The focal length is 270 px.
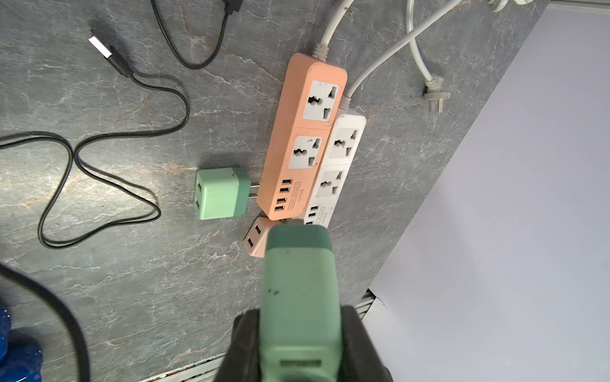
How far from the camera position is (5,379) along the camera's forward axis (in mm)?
213

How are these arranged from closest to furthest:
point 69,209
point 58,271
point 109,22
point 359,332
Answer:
point 359,332
point 109,22
point 69,209
point 58,271

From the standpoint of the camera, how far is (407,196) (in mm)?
541

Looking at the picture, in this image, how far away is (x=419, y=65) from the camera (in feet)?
1.055

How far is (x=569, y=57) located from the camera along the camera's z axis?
0.485 meters

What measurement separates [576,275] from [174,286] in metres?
0.639

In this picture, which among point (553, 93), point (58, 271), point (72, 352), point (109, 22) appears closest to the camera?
point (109, 22)

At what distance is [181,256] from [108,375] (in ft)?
0.567

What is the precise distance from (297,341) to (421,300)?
68.6 centimetres

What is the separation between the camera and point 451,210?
615 mm

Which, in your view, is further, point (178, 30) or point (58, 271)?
point (58, 271)

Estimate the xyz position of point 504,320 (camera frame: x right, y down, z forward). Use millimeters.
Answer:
(387, 233, 558)

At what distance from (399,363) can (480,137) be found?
53.8cm

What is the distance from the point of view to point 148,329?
0.316m

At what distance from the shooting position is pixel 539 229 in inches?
20.47

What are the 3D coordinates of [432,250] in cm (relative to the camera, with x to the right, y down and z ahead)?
(29.1, 12.6, 64.5)

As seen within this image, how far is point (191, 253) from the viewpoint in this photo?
0.294 m

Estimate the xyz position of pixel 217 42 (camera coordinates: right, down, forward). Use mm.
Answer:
(-68, -108, 197)

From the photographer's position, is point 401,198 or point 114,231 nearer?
point 114,231

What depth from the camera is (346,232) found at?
0.472 metres

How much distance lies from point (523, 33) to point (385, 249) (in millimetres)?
456

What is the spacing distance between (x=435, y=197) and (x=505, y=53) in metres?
0.293

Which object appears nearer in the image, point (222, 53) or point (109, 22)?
point (109, 22)
